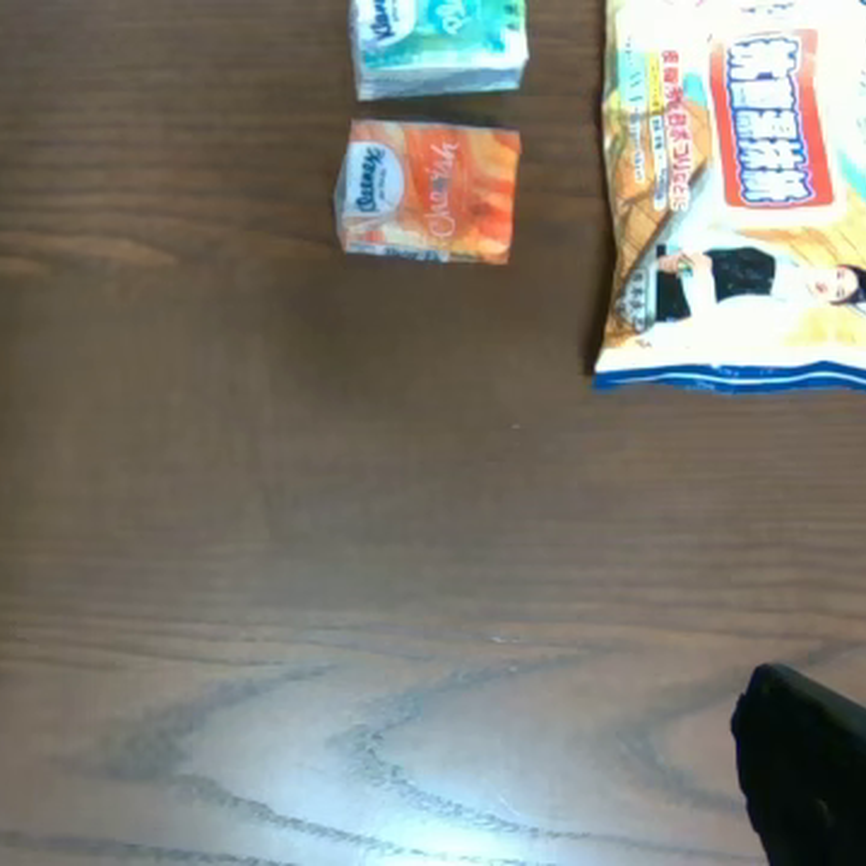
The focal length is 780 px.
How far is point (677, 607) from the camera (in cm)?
32.7
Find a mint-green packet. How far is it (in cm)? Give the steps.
Location: (434, 46)
Opposite edges: (354, 50), (528, 50)
Apparent size = 528 - 354 = 174 px
Real size: about 7.3 cm
Distance = focal length * real size / apparent size = 780 * 7.3 / 174 = 32.7 cm
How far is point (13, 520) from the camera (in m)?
0.34
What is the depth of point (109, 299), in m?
0.35
